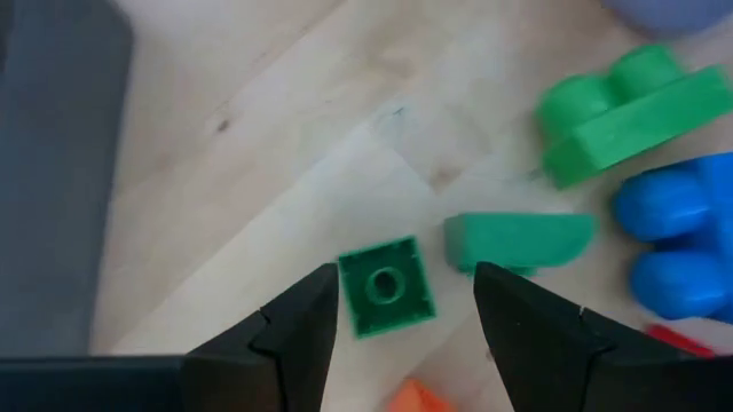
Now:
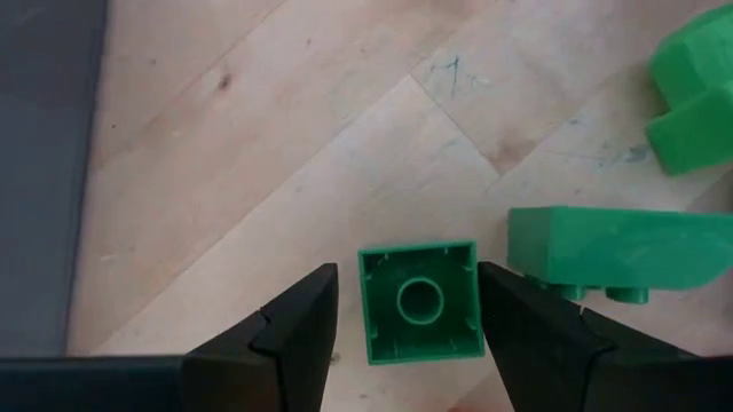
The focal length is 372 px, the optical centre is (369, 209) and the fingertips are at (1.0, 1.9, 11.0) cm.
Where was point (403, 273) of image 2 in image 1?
[371, 266]
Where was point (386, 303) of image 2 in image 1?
[358, 291]
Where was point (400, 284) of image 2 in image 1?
[369, 275]
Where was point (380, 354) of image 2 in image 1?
[362, 331]
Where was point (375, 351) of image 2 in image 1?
[359, 330]
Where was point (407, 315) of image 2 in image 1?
[374, 298]
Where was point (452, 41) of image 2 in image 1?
[398, 95]
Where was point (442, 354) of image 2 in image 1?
[404, 326]
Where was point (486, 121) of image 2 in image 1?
[424, 155]
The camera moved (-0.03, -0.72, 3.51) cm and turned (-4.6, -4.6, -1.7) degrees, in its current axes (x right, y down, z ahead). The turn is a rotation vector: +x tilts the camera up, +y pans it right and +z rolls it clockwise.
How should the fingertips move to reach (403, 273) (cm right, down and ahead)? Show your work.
In image 1: (371, 266)
Lens distortion: small
Without the rotation = (371, 266) rotated by (4.6, 4.6, 1.7) degrees = (400, 236)
Disparity in y = 236 − 273 = -37 px
Pixels from centre = 236 − 209 = 27 px
Depth = (focal length × move down − pixels from centre × move ahead) ÷ disparity = (372 × (-0.72) − 27 × 3.51) ÷ (-37) = (-267.84 − 94.77) ÷ (-37) = -362.61 ÷ (-37) = 9.8 cm
Right of the camera = (x − centre x) × depth ÷ focal length = (403 − 369) × 9.8 ÷ 372 = 0.9 cm
Down from the camera = (y − centre y) × depth ÷ focal length = (273 − 209) × 9.8 ÷ 372 = 1.7 cm
Offset = (right, down, depth) − fingertips = (0.9, 1.7, 9.8) − (1.0, 1.9, 11.0) = (-0.1, -0.2, -1.2) cm
If I closed now, would that point be between the fingertips? yes
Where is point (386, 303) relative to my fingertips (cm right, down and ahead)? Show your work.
In image 1: (358, 291)
Lens distortion: small
Without the rotation = (358, 291) rotated by (4.6, 4.6, 1.7) degrees = (386, 260)
Disparity in y = 260 − 303 = -43 px
Pixels from centre = 260 − 209 = 51 px
Depth = (focal length × move down − pixels from centre × move ahead) ÷ disparity = (372 × (-0.72) − 51 × 3.51) ÷ (-43) = (-267.84 − 179.01) ÷ (-43) = -446.85 ÷ (-43) = 10.4 cm
Right of the camera = (x − centre x) × depth ÷ focal length = (386 − 369) × 10.4 ÷ 372 = 0.5 cm
Down from the camera = (y − centre y) × depth ÷ focal length = (303 − 209) × 10.4 ÷ 372 = 2.6 cm
Offset = (right, down, depth) − fingertips = (0.5, 2.6, 10.4) − (1.0, 1.9, 11.0) = (-0.5, 0.7, -0.6) cm
If I closed now, would that point be between the fingertips? yes
